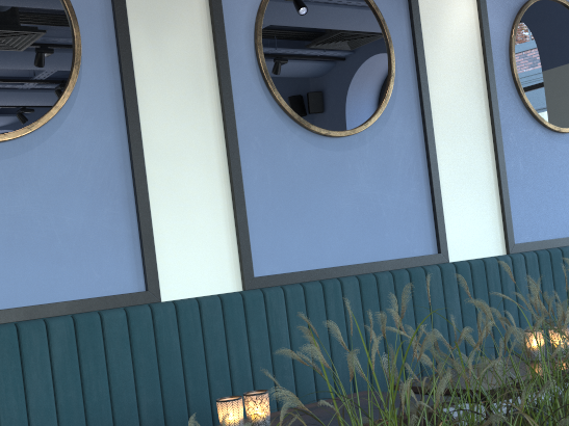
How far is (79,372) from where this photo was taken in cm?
365

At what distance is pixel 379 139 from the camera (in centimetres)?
476

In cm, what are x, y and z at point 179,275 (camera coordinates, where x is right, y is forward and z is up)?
(-45, 403, -27)

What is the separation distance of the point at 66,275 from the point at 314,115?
1.48 m

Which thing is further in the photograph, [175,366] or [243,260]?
[243,260]

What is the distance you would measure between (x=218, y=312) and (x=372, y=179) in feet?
3.84

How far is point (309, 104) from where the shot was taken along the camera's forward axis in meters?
4.51

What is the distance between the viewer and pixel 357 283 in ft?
14.7

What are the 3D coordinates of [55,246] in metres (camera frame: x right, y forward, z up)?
(-0.91, 3.74, -0.14)

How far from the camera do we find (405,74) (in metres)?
4.91

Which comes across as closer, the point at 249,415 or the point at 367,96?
the point at 249,415

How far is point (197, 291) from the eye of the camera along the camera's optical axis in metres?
4.07

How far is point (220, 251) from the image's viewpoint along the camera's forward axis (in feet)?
13.6

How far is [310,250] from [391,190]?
0.62 m

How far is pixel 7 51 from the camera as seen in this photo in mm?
3708

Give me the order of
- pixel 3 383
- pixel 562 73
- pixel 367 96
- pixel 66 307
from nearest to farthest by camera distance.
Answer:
pixel 3 383 → pixel 66 307 → pixel 367 96 → pixel 562 73

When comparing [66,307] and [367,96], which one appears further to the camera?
[367,96]

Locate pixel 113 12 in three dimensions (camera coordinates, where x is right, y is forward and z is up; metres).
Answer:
(-0.72, 3.98, 0.84)

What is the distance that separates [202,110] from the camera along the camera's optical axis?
4.19 m

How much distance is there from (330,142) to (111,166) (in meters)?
1.17

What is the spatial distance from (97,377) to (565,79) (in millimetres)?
3501

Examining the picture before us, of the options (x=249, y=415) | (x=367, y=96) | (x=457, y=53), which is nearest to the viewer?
(x=249, y=415)

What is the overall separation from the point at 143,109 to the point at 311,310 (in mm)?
1192
